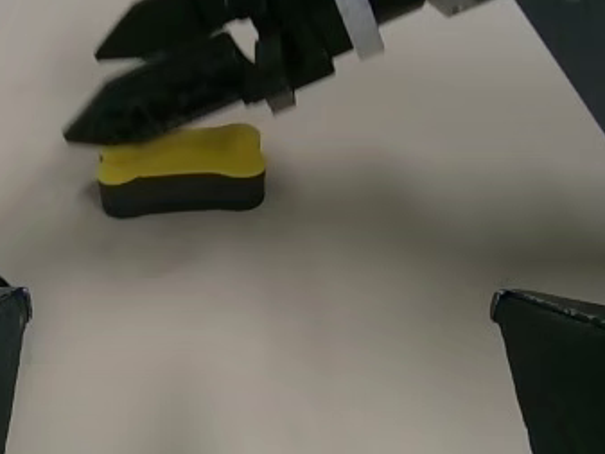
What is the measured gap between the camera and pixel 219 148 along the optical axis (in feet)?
0.96

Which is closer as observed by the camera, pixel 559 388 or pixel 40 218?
pixel 559 388

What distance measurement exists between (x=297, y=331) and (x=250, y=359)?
20 millimetres

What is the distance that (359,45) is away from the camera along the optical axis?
24.2cm

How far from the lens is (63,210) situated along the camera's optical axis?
0.939 ft

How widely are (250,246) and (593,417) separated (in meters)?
0.20

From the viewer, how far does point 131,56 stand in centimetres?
27.9

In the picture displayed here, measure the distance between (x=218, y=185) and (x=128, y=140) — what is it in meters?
0.04

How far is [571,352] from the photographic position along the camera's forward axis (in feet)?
0.29

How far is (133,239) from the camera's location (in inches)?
10.88

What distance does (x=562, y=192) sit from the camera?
319mm

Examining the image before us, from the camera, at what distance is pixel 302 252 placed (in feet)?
0.91

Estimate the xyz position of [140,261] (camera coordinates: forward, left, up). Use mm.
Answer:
(268, 62, -13)

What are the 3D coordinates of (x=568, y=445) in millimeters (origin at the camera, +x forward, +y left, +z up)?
(88, -31, -26)

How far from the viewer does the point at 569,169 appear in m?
0.33

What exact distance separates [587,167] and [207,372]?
0.658 ft

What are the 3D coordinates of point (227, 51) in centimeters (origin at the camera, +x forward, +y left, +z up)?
(25.3, 2.7, 6.2)

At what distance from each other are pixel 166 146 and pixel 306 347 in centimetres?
10.5

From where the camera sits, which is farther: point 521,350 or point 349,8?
point 349,8

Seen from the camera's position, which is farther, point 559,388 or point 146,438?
point 146,438

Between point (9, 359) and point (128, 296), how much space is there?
16.8 cm
